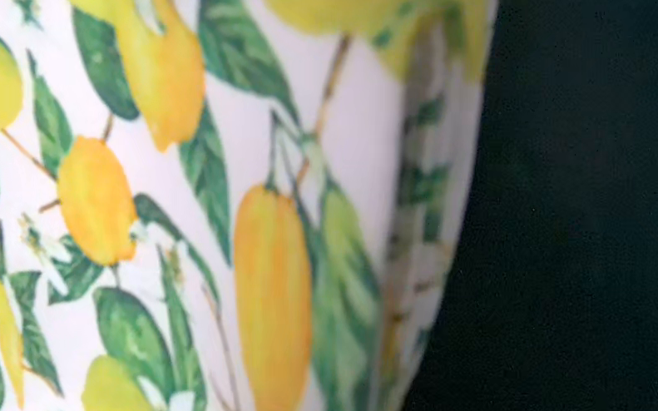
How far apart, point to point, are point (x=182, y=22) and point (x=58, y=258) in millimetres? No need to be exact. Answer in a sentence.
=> A string stretched from point (x=182, y=22) to point (x=58, y=258) would measure 62 mm.
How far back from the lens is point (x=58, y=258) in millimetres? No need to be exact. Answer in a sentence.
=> The estimated depth of point (x=58, y=258) from the camera is 109 mm.
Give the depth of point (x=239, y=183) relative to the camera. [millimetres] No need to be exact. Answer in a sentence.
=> The z-distance from the camera to point (x=239, y=183) is 69 mm.
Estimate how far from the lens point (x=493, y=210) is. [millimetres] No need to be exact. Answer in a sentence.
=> Point (x=493, y=210) appears at a camera distance of 78 mm.
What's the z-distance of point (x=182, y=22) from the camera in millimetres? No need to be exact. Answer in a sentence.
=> Point (x=182, y=22) is at a depth of 69 mm.
